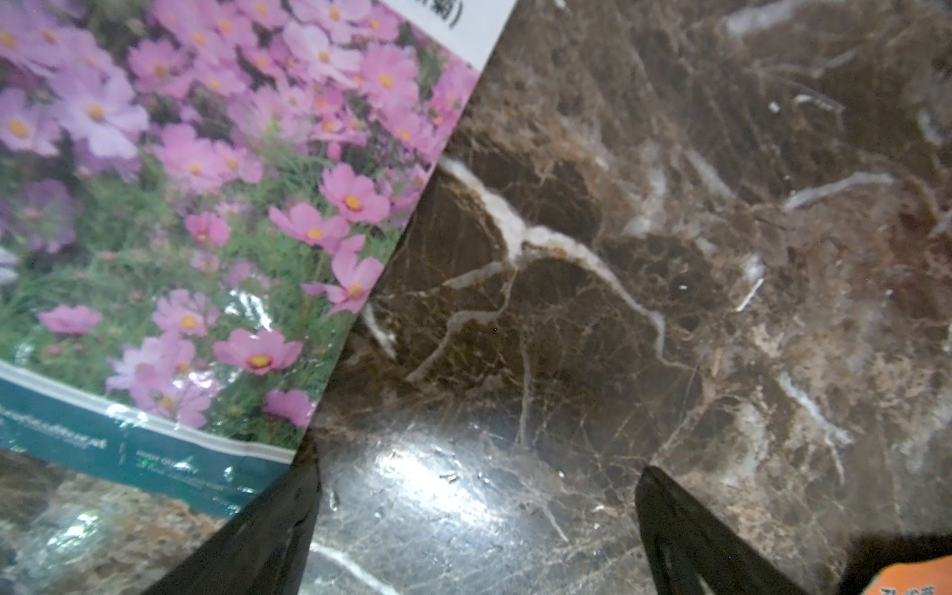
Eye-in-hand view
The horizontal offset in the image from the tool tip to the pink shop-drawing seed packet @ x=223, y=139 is 0.055 m left.
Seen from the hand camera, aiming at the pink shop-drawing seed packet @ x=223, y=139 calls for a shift up.
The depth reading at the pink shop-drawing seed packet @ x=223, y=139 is 0.073 m.
